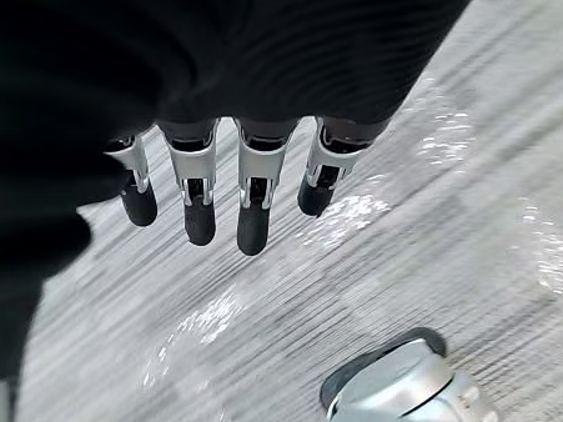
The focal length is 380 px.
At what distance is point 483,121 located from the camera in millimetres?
551

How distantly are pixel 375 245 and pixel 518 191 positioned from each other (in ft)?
0.59

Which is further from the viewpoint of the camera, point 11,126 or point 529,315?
point 529,315

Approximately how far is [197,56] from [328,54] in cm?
2.1

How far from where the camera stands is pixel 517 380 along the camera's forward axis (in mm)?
477

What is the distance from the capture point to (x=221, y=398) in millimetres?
531

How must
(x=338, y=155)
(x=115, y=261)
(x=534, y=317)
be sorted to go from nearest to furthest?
(x=338, y=155), (x=534, y=317), (x=115, y=261)

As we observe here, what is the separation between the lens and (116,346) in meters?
0.58

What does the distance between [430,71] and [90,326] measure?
658 mm

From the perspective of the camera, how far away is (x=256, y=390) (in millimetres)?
526

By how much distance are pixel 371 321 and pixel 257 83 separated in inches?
19.71

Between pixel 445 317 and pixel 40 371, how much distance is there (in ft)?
2.21

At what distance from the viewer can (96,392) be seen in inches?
22.59

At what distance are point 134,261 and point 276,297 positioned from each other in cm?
25.5

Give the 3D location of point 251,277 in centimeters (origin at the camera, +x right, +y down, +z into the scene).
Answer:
(-4.5, 10.1, 56.0)

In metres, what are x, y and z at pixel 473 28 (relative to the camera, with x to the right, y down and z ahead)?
(0.252, -0.240, 0.579)

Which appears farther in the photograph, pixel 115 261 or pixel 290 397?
pixel 115 261

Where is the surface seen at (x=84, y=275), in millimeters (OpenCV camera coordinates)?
(-354, 113, 625)

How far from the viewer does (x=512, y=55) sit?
1.845 feet

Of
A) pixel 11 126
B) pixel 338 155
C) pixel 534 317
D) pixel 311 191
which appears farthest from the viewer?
pixel 534 317

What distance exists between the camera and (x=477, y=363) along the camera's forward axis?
1.599 ft

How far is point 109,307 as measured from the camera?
1.974ft
